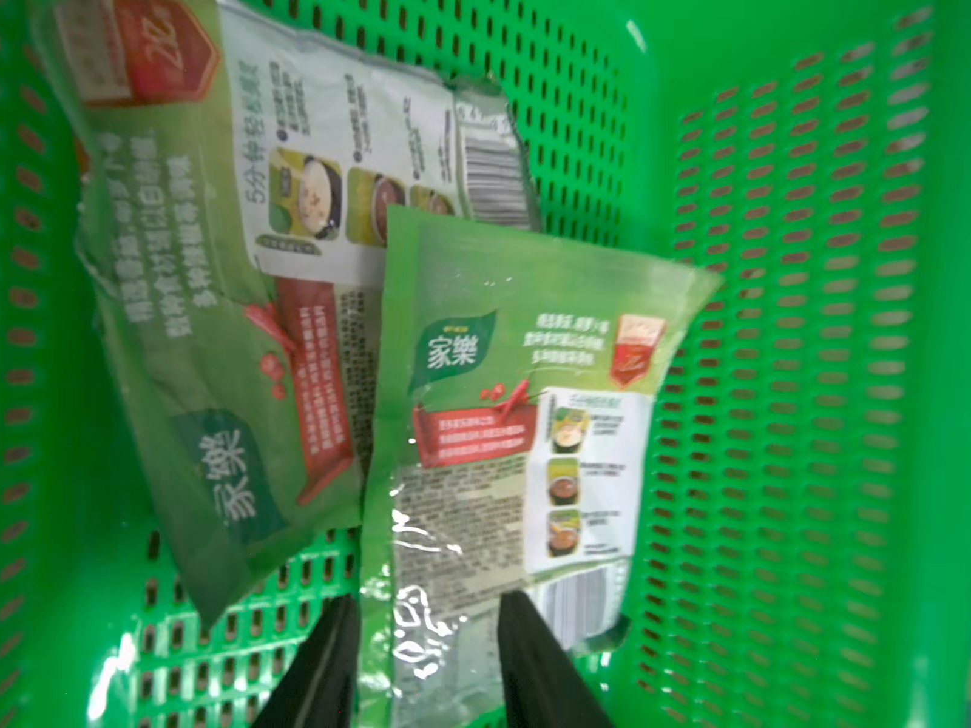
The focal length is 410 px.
> pointing line of jaws within 3 centimeters of the bag at (535, 329)
1: No
2: Yes
1
> I'm aiming for the green basket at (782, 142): left or right from here?
1: right
2: left
1
> In gripper-forward terms, how far away is the bag at (535, 329) from the tips in cm? A rough figure will do.
5 centimeters.
> Would the hand remain short of the green basket following a 14 centimeters forward move along its axis?
1: Yes
2: No
2
